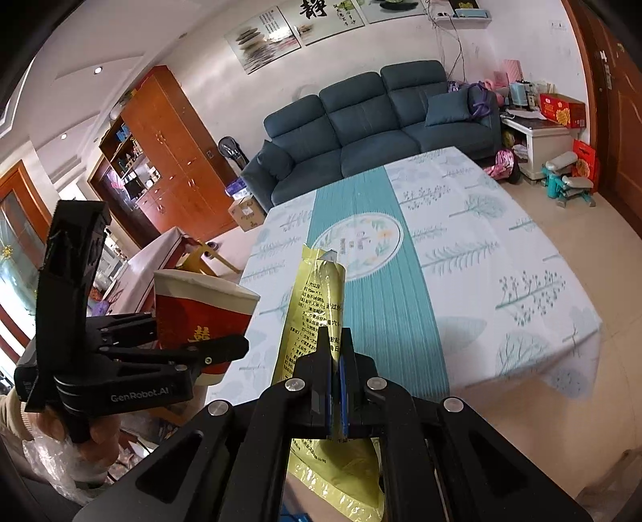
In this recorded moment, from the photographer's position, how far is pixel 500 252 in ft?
1.087

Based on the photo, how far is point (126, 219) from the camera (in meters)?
3.029

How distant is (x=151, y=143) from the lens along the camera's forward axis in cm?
188.4

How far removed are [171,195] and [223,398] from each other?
9.543 feet

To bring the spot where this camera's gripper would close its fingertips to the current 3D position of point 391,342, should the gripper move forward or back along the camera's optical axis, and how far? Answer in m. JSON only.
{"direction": "forward", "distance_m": 0.191}

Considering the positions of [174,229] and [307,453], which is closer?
[307,453]

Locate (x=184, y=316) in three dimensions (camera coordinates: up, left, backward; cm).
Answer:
(-2.9, 10.6, -15.4)

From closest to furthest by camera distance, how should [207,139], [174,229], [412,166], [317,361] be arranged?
[317,361] < [412,166] < [174,229] < [207,139]

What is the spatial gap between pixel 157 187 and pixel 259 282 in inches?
110.86

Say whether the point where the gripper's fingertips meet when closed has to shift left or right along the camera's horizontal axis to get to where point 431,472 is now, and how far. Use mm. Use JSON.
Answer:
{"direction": "right", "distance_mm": 23}

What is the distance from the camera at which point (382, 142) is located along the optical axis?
1643 millimetres

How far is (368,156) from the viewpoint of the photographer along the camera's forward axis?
1.575 meters

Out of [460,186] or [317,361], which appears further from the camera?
[460,186]

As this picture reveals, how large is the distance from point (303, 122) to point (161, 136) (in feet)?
5.119

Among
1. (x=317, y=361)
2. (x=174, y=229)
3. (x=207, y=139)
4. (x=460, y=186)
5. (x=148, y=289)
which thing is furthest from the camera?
(x=207, y=139)

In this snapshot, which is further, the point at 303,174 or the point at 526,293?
the point at 303,174

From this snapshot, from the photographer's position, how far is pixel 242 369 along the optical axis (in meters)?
0.392

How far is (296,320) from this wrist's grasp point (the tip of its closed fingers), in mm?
28

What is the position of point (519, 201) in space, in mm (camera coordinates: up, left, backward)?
(484, -1222, -1206)

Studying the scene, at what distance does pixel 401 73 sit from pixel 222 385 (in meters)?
2.377

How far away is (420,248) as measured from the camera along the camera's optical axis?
0.415 meters

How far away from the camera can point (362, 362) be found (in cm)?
9.6

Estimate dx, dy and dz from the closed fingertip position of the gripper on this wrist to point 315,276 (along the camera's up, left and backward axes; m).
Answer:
(0.036, 0.010, -0.011)

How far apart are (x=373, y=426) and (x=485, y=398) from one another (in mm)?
254

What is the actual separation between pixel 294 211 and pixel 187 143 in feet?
7.137

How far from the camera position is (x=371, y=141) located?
1771mm

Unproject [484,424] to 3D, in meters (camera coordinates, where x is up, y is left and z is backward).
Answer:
(-0.045, -0.046, -0.054)
